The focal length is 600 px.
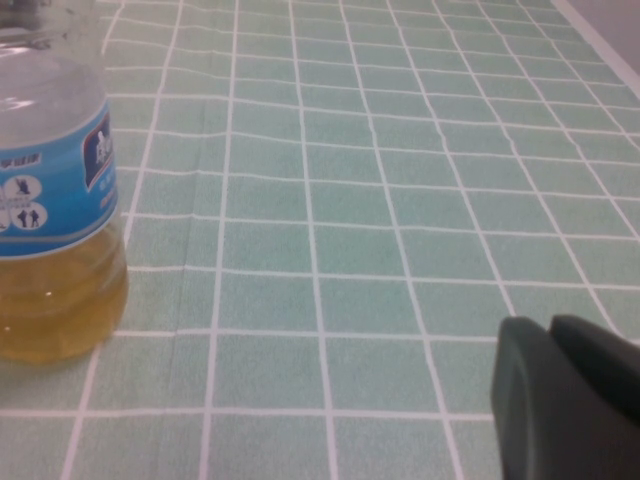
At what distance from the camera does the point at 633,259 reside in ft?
1.30

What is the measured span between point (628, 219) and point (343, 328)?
0.24 meters

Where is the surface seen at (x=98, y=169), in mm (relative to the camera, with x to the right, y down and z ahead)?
(-83, -32, 231)

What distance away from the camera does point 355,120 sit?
1.598 ft

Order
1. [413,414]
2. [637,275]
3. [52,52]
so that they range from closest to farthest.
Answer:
1. [52,52]
2. [413,414]
3. [637,275]

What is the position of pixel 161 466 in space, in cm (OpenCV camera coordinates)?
(-6.3, 8.6, 24.7)

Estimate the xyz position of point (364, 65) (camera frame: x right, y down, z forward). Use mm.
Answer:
(43, -175, 568)

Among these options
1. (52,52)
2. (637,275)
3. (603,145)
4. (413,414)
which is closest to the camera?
(52,52)

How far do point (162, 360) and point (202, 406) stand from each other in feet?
0.10

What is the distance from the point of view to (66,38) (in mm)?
209

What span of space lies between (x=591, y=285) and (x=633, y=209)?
106mm

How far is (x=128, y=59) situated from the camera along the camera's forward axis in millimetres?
512

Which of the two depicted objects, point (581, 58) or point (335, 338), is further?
point (581, 58)

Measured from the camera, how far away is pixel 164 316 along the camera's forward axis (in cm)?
30.7

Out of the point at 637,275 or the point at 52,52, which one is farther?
the point at 637,275

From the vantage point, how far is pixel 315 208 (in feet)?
1.29

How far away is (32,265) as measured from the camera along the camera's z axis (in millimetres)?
235

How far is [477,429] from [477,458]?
0.049 feet

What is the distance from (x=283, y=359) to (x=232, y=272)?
0.215 feet

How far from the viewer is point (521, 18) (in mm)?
723

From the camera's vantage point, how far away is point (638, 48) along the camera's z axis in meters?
0.69

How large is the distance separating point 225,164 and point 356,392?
0.20 metres
